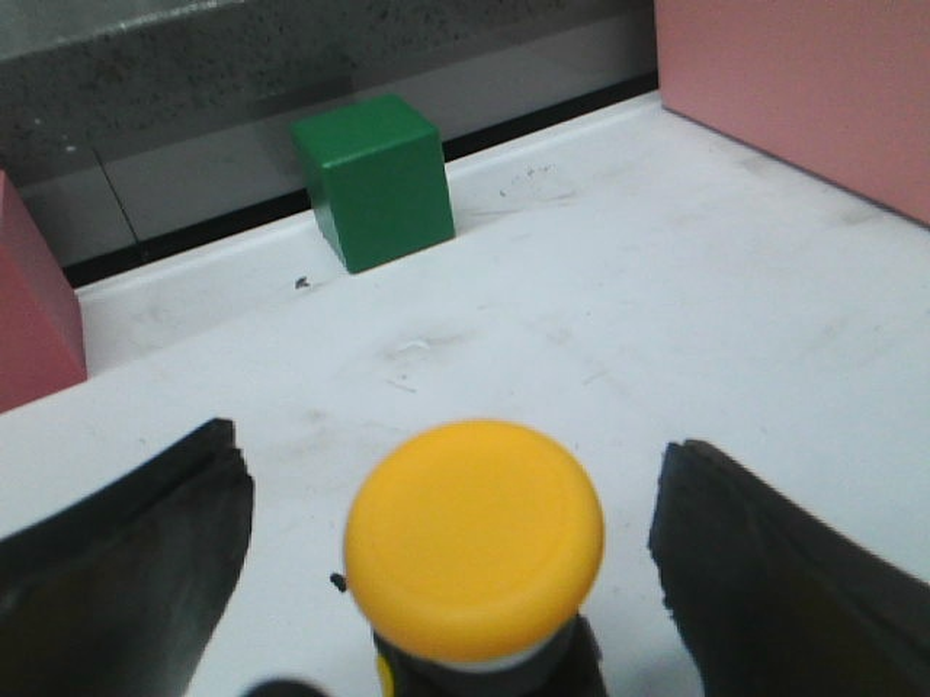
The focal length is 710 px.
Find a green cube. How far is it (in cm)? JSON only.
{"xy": [369, 153], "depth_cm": 26.7}
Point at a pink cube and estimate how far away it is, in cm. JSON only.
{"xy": [39, 311], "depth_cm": 23.8}
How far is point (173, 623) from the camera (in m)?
0.090
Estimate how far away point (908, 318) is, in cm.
22.9
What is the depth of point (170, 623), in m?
0.090
